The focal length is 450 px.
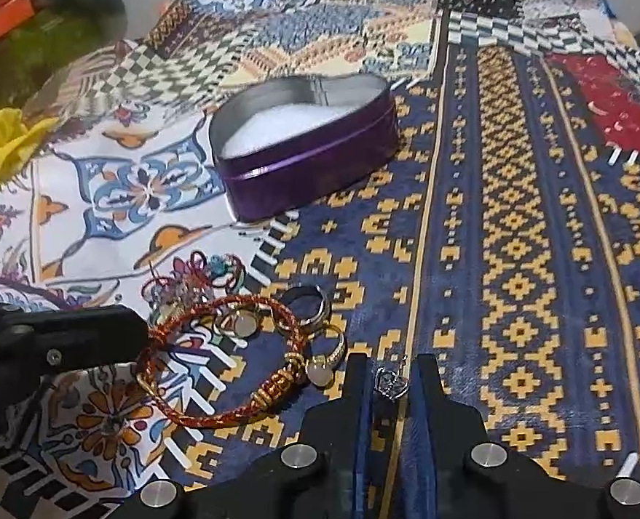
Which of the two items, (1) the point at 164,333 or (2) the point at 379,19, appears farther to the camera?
(2) the point at 379,19

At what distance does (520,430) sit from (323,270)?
0.315 ft

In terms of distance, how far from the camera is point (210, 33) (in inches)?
21.85

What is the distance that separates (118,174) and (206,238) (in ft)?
0.341

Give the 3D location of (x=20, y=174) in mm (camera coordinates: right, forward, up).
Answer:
(-202, 248, 55)

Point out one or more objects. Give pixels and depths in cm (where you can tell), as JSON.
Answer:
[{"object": "small silver pendant", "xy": [391, 383], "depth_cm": 13.3}, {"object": "patchwork bedspread", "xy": [544, 229], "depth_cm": 16.0}, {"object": "red-gold braided bracelet", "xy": [223, 360]}]

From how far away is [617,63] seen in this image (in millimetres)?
361

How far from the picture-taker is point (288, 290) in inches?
6.87

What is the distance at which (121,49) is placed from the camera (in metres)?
0.991

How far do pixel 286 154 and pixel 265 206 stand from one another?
1.06 inches

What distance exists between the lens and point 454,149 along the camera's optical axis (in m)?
0.220

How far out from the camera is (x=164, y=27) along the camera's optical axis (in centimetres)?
53.4

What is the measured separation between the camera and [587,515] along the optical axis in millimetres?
58

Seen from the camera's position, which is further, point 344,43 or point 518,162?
point 344,43

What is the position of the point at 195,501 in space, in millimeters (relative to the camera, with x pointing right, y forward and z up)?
(-24, 73, -44)

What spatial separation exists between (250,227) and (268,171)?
0.030 m

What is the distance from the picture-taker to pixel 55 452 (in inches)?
5.21

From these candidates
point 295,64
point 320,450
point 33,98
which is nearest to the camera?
point 320,450
